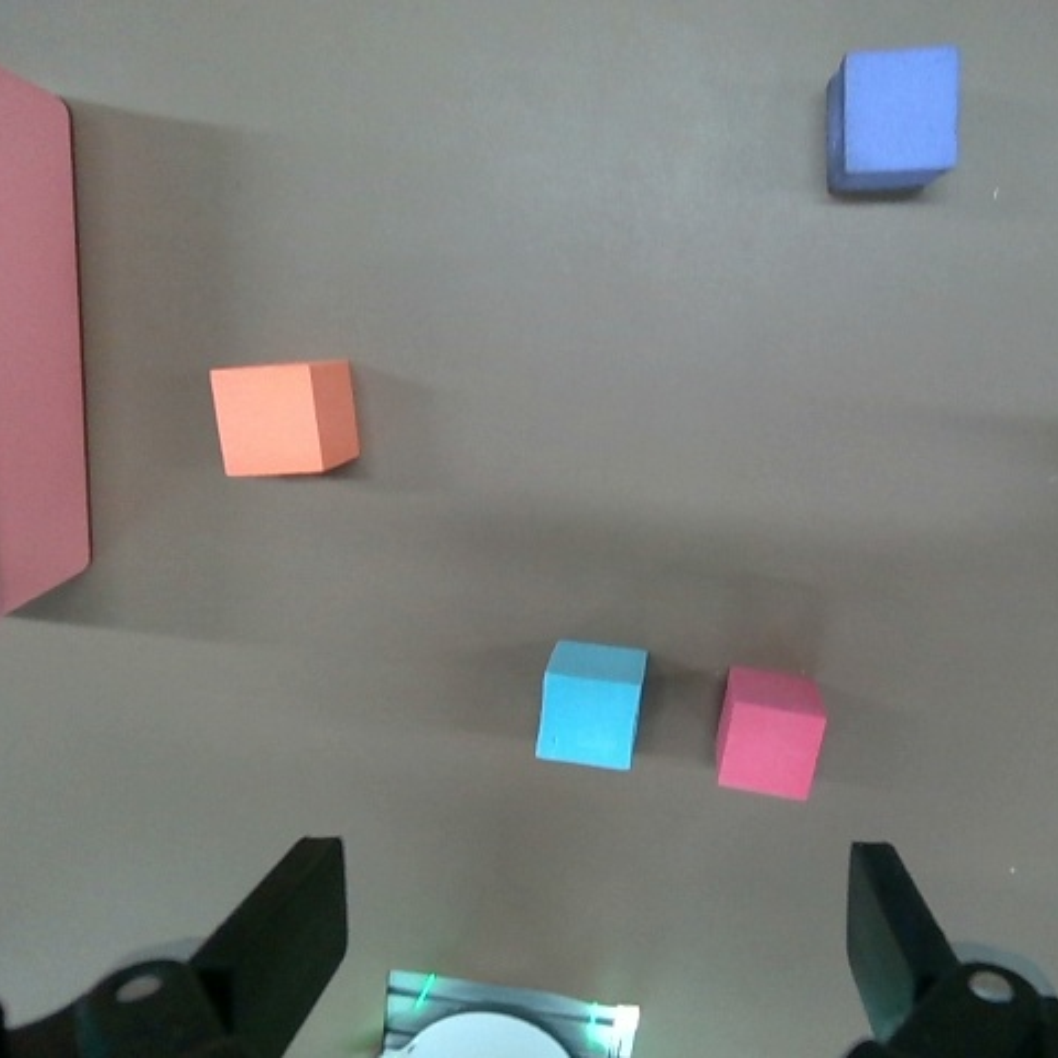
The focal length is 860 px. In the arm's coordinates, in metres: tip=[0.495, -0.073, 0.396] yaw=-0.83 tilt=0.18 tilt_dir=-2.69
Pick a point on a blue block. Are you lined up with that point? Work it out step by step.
Blue block: at (591, 699)
Going straight down, the gripper lands at: (670, 470)
Gap right in the image ≈ -0.049 m
Gap up in the image ≈ -0.131 m
Image right, in the arm's axes = (cos(yaw), sin(yaw)) = (cos(-0.83), sin(-0.83)) = (0.675, -0.738)
Image up, in the arm's axes = (-sin(yaw), cos(yaw)) = (0.738, 0.675)
Move = gap right · image right + gap up · image up = -0.049 · (0.675, -0.738) + (-0.131) · (0.738, 0.675) = (-0.130, -0.052) m
Target = tip + move = (0.495, -0.073) + (-0.130, -0.052) = (0.365, -0.125) m
Distance to move = √((-0.130)² + (-0.052)²) = 0.140 m
Lined up (within 0.02 m)? 0.140 ≥ 0.02, so no
